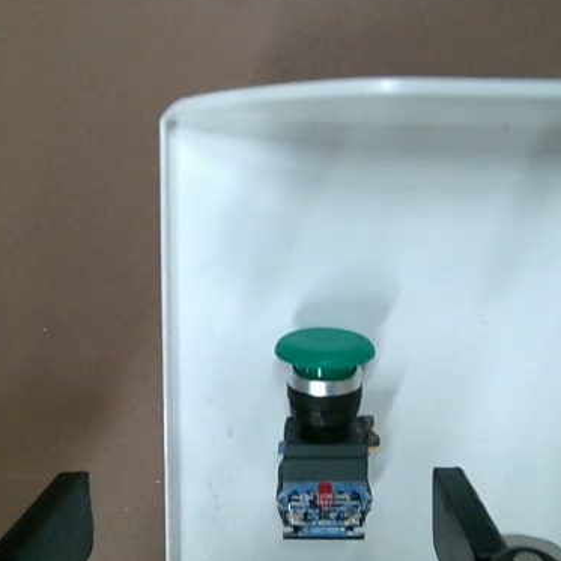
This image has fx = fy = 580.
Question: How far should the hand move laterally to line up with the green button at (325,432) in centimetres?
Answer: About 2.1 cm to the right.

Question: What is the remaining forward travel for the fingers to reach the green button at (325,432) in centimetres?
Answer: 5.4 cm more.

